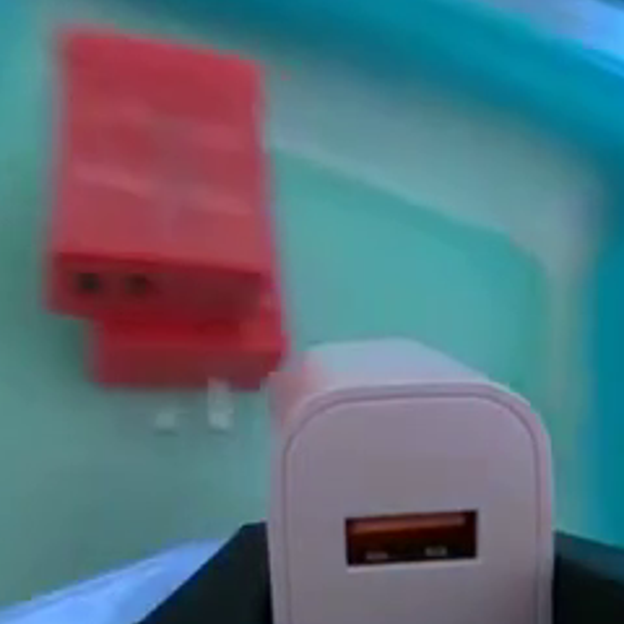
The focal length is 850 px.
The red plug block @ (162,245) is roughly 4.4 centimeters across.
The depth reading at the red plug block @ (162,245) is 17.1 centimeters.
